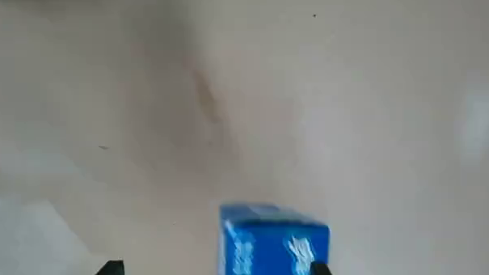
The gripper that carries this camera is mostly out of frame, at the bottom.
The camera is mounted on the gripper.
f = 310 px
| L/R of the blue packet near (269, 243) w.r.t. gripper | right |
